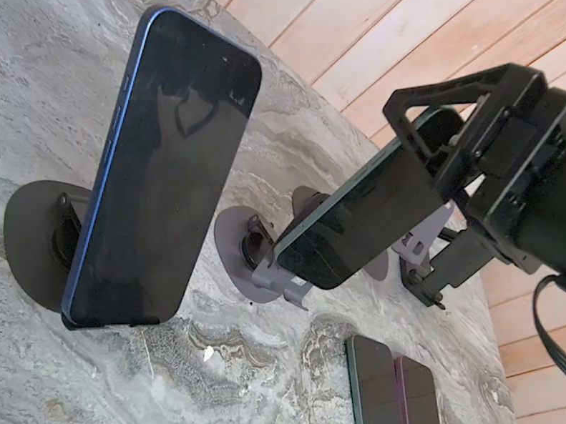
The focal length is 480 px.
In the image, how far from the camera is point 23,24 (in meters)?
0.333

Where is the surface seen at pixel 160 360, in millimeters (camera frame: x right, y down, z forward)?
(-78, 89, 291)

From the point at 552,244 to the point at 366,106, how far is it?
0.486 metres

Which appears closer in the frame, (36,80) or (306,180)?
(36,80)

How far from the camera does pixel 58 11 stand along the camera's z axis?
361 millimetres

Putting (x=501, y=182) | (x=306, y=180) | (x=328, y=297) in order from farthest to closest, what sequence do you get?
(x=306, y=180), (x=328, y=297), (x=501, y=182)

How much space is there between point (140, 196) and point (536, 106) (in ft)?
0.596

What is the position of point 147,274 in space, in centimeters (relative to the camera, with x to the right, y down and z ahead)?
(-7.3, 3.2, 25.3)

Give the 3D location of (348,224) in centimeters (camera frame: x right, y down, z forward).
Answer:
(4.2, 1.0, 32.0)

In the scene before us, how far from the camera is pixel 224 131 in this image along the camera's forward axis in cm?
25.3

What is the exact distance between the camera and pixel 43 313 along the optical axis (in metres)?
0.252

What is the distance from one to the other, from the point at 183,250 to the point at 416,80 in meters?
0.488

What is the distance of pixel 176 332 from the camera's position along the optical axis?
31.0cm

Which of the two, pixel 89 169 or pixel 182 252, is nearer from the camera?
pixel 182 252

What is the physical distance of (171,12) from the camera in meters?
0.210

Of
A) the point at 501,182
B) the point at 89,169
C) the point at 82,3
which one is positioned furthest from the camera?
the point at 82,3

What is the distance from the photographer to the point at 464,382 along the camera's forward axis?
2.003 feet

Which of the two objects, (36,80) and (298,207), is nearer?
(36,80)

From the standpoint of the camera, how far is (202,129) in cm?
24.2

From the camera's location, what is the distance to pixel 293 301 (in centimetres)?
40.7

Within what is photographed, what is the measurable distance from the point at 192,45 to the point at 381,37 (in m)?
0.438

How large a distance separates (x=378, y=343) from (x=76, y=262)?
1.084 feet

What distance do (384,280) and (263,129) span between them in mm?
212
